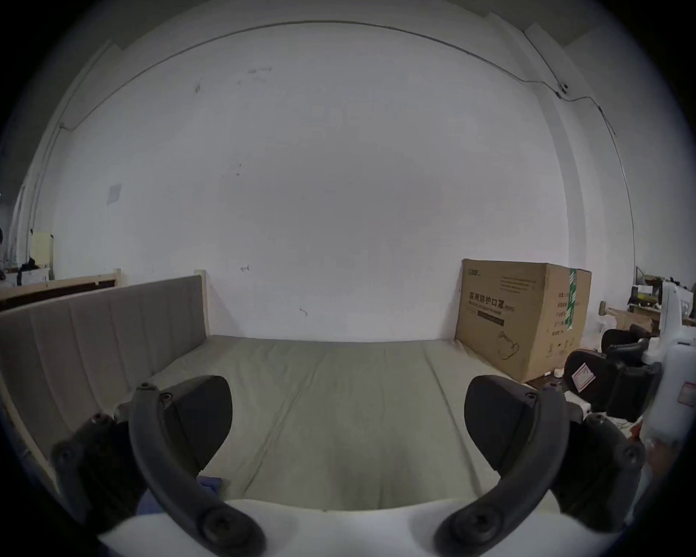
| distant one of point x=260, y=236, point x=445, y=375 | point x=260, y=236 |
| depth to point x=468, y=346 | 1045 mm |
| estimated 3D distance, point x=283, y=342 to point x=468, y=346 | 1052 mm |
| point x=426, y=336 distance to camera | 1188 mm |
